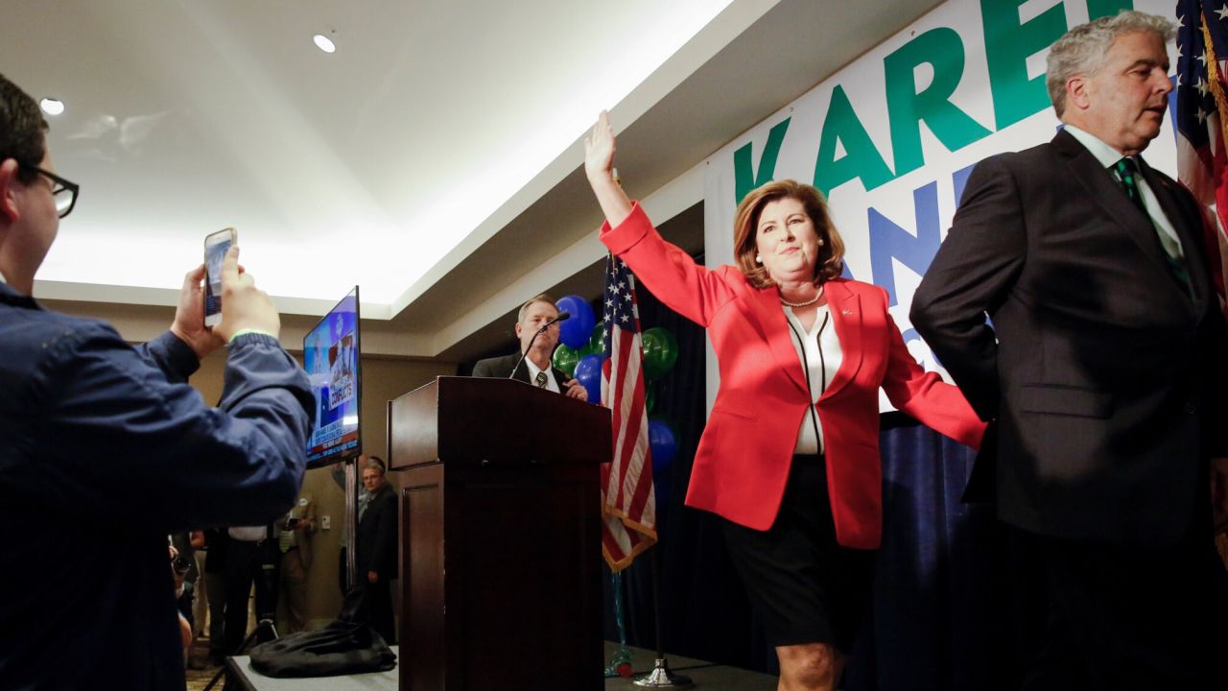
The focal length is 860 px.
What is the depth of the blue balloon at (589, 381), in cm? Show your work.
Edges: (595, 353), (591, 403)
Actual size ≈ 24.8 cm
Size in the image = √((595 - 591)² + (403 - 353)²) = 50 px
Depth = focal length × actual size / size in the image = 860 × 24.8 / 50 = 426.6 cm
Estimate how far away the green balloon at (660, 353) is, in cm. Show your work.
Edges: (659, 326), (659, 378)
Actual size ≈ 25.8 cm
Size in the image = 378 - 326 = 52 px
Depth = focal length × actual size / size in the image = 860 × 25.8 / 52 = 426.7 cm
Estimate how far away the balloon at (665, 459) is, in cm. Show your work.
Edges: (651, 419), (660, 499)
Actual size ≈ 38.5 cm
Size in the image = √((660 - 651)² + (499 - 419)²) = 81 px
Depth = focal length × actual size / size in the image = 860 × 38.5 / 81 = 408.8 cm
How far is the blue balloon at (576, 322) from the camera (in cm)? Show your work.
Edges: (576, 295), (576, 349)
Actual size ≈ 27.6 cm
Size in the image = 349 - 295 = 54 px
Depth = focal length × actual size / size in the image = 860 × 27.6 / 54 = 439.6 cm
